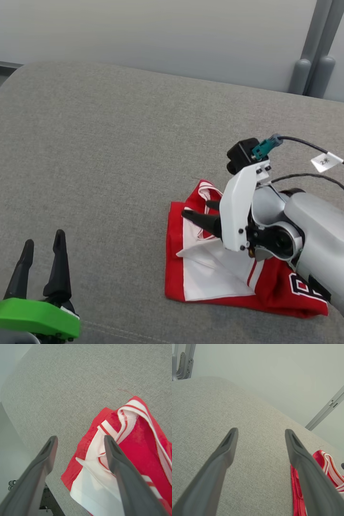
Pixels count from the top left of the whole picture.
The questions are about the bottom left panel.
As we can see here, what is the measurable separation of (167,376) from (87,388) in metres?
0.129

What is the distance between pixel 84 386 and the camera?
0.230 m

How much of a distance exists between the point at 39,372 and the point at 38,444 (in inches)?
7.33

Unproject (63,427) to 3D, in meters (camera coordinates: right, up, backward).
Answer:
(-0.044, 0.005, -0.226)

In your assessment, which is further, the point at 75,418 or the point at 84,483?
the point at 75,418

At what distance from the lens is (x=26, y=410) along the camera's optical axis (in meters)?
0.280

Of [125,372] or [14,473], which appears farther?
[14,473]

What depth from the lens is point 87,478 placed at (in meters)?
0.178

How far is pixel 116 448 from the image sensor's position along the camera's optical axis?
0.089m

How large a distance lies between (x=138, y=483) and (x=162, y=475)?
0.324 ft

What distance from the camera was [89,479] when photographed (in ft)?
0.581

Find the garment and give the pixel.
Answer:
[138, 439]

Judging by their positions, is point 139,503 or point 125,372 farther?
point 125,372

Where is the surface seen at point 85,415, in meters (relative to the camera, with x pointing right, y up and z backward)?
(-0.001, 0.026, -0.214)

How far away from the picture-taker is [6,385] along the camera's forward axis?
1.137 feet

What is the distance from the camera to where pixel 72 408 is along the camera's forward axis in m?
0.228

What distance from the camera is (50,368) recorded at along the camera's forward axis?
0.923ft

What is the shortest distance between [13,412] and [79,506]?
27.7 cm
